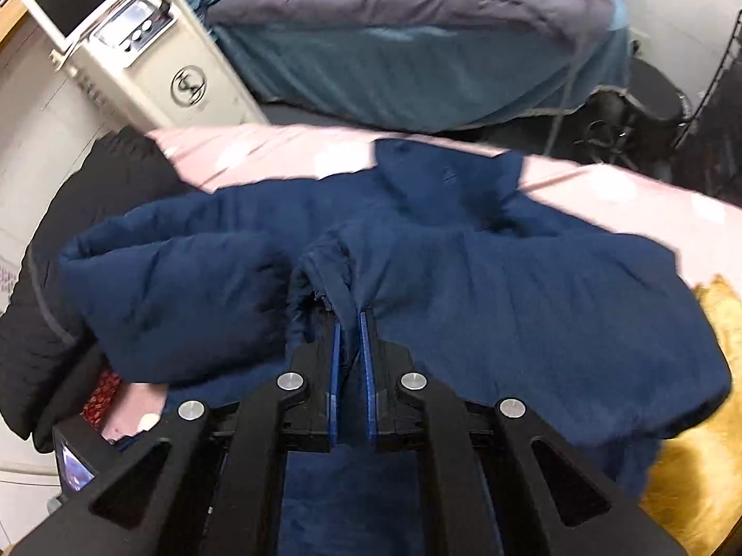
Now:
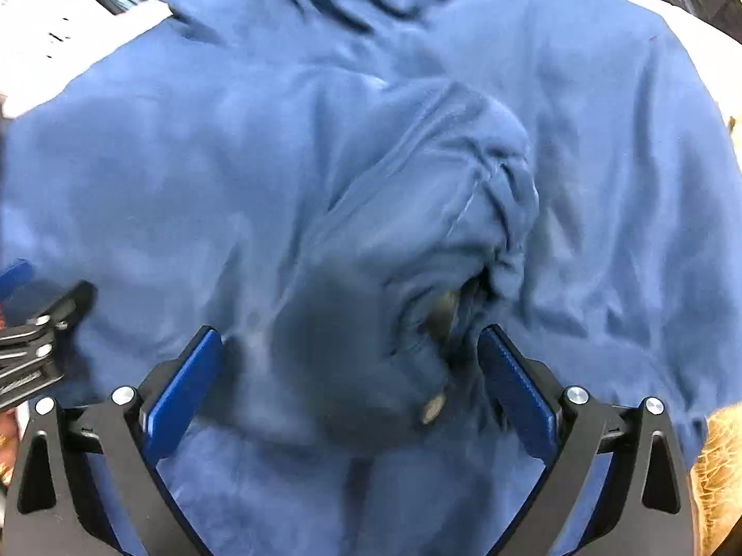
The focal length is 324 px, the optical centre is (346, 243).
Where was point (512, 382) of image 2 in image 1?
on the gripper
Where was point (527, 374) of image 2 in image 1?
on the gripper
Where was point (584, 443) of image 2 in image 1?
on the gripper
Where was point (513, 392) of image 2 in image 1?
on the gripper
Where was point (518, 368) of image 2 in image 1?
on the gripper
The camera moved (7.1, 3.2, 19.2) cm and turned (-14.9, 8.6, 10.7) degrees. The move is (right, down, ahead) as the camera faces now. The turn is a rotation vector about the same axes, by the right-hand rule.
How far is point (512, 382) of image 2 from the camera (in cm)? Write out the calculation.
Match in image 1: it moves with the camera, so can't triangulate
Estimated depth: about 8.2 cm
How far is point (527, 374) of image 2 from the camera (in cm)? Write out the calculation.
Match in image 1: it moves with the camera, so can't triangulate
Estimated depth: about 7.8 cm
